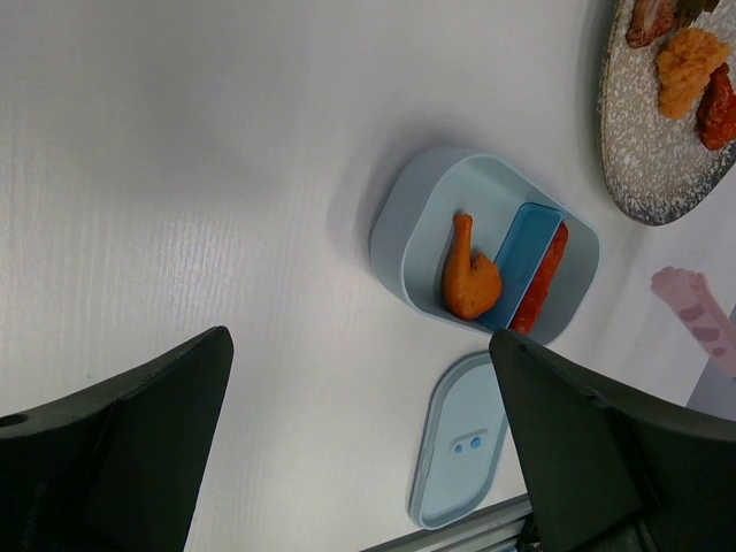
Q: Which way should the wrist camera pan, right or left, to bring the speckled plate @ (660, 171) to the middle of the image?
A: right
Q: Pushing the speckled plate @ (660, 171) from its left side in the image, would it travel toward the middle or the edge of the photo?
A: the edge
